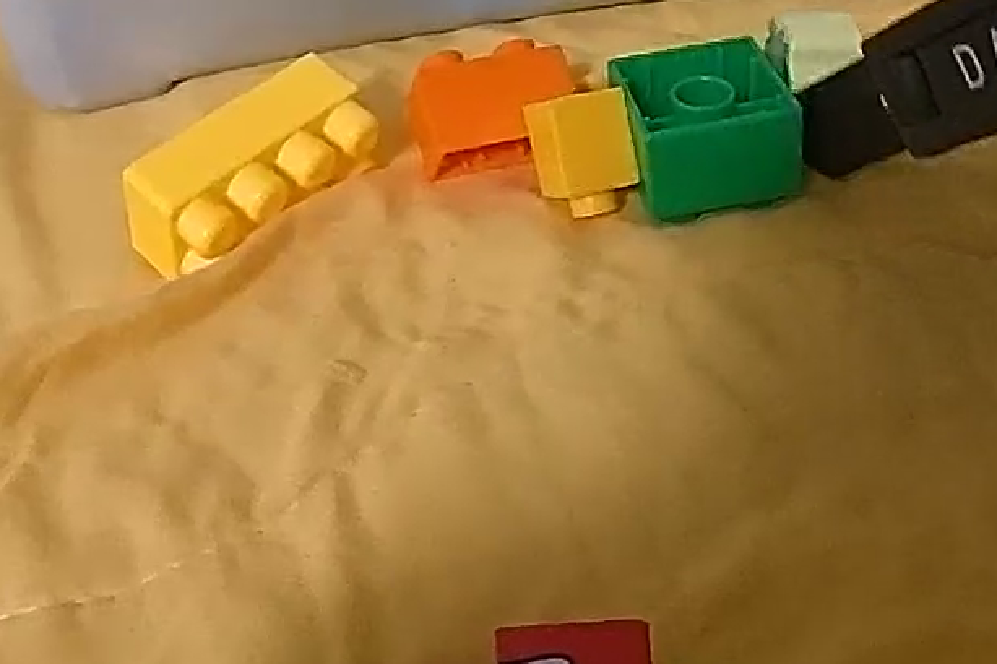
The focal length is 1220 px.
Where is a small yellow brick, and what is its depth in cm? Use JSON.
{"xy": [582, 151], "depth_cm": 22.1}
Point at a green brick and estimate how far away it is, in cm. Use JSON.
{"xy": [708, 127], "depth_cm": 21.7}
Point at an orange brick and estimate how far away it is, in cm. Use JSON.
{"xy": [489, 103], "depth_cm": 23.0}
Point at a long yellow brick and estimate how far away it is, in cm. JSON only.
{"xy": [254, 168], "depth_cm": 21.4}
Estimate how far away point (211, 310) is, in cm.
21.1
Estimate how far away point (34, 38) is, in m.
0.244
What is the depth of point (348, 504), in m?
0.185
